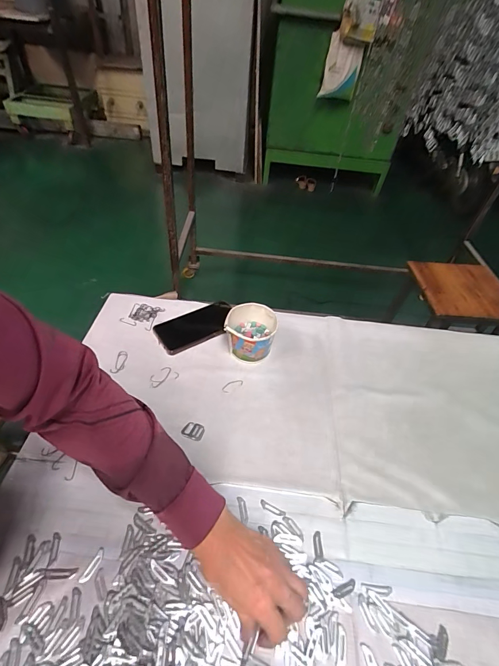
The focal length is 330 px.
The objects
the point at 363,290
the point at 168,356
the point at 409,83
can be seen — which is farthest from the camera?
the point at 363,290

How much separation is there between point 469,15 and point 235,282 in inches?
62.14

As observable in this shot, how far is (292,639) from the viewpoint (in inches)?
14.16

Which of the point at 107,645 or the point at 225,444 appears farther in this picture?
the point at 225,444

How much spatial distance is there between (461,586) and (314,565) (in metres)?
0.185

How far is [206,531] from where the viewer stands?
324 mm

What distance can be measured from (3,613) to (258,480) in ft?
1.027

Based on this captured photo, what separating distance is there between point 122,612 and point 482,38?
70.73 inches

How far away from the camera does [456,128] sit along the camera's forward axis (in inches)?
52.89

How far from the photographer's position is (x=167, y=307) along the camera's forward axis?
71.0 cm

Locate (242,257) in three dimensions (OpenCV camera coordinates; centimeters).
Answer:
(-4.5, -46.9, 207.2)

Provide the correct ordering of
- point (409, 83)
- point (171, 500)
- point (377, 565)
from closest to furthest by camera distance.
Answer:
point (171, 500), point (377, 565), point (409, 83)

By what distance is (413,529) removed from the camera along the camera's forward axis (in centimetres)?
45.2

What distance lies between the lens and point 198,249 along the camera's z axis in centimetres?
207.6

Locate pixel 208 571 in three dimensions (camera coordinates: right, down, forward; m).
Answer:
(-0.040, 0.230, 0.321)

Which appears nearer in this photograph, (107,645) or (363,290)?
(107,645)

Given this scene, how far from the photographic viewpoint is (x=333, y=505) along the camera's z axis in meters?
0.463

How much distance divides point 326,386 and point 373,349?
150 millimetres

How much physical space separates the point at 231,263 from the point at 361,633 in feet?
6.287

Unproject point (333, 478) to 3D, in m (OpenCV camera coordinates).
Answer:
(0.123, 0.213, 0.491)

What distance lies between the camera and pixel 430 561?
42.9 centimetres

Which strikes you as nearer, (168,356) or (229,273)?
(168,356)

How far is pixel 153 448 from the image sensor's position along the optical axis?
0.327m
